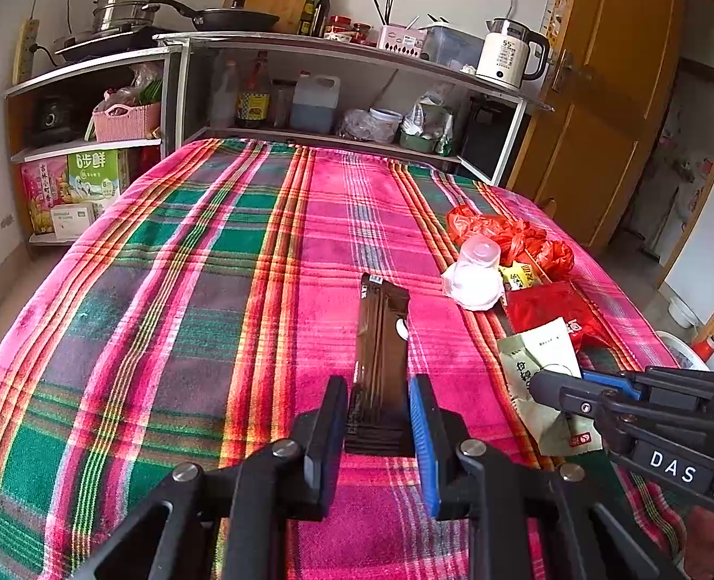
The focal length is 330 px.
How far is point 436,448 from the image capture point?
2.85 inches

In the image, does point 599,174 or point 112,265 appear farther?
point 599,174

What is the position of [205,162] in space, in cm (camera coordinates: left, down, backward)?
(19.3, -16.1, -36.6)

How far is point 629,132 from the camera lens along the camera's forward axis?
973 mm

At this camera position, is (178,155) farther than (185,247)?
Yes

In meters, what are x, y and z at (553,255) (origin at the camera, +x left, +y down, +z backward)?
(-0.167, -0.031, -0.247)

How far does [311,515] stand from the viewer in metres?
0.06

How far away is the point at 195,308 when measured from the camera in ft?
0.59

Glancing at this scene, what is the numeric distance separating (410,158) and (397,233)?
1.04 metres

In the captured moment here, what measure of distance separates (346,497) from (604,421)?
0.359 ft

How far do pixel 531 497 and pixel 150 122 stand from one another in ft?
3.35

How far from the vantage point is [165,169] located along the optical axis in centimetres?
32.8

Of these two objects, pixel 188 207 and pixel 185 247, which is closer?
pixel 185 247

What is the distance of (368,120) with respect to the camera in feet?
3.55

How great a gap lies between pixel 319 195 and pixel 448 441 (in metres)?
0.30

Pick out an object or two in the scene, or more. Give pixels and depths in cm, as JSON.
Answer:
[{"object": "dark brown wrapper", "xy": [381, 354], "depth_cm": 12.7}]

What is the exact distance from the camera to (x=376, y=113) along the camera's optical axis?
1.09 m

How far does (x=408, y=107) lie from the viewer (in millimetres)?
1216
